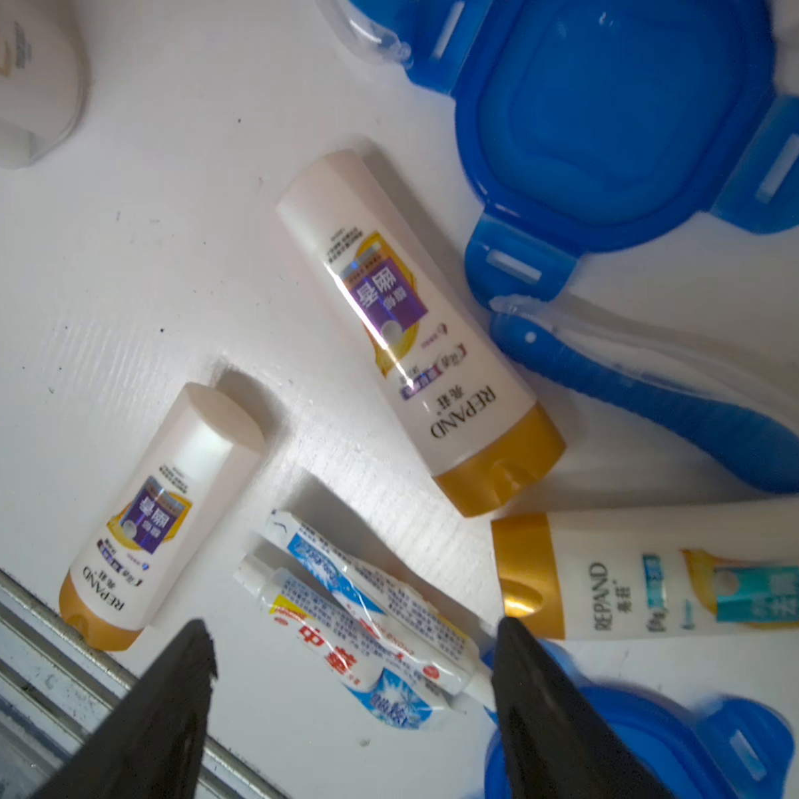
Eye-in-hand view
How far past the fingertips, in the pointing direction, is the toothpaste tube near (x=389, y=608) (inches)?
about 2.2 in
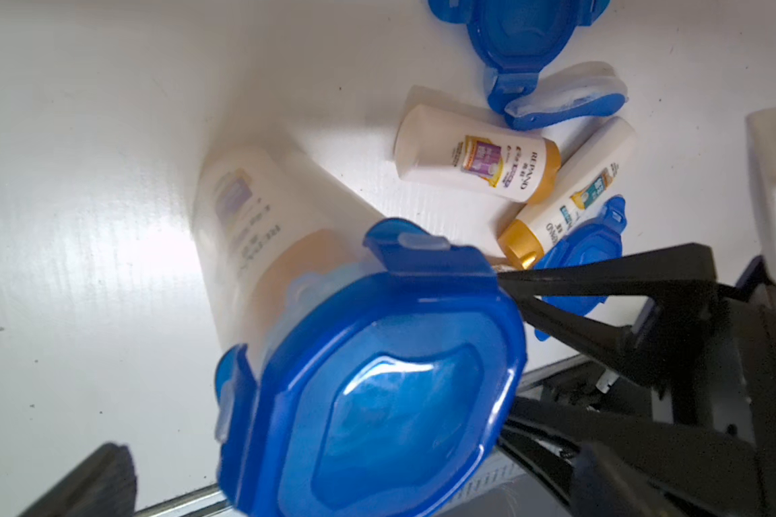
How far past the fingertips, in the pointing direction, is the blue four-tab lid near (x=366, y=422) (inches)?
about 0.6 in
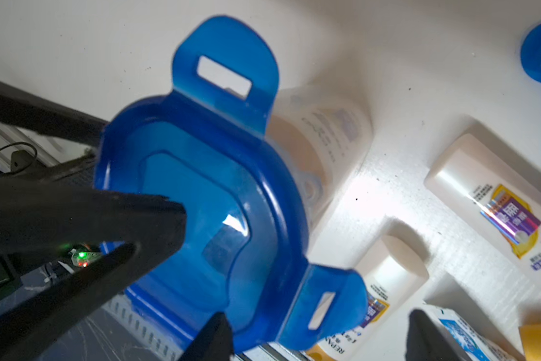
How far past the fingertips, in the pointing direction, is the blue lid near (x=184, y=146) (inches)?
about 1.2 in
